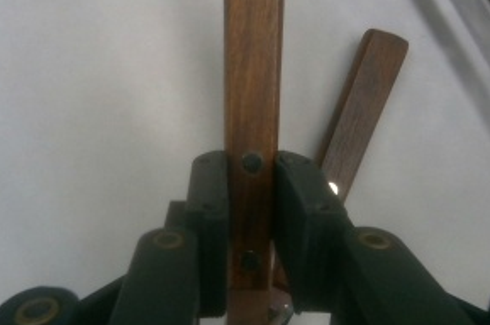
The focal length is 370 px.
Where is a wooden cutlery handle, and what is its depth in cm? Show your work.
Position in the image: (253, 80)
Edge pixels: (226, 155), (275, 155)
Span in the image = 275 - 226 = 49 px
Actual span ≈ 1.1 cm
Distance from the camera = focal length * actual span / span in the image = 370 * 1.1 / 49 = 8.3 cm
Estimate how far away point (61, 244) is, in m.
0.136
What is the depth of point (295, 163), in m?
0.087
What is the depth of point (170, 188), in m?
0.137
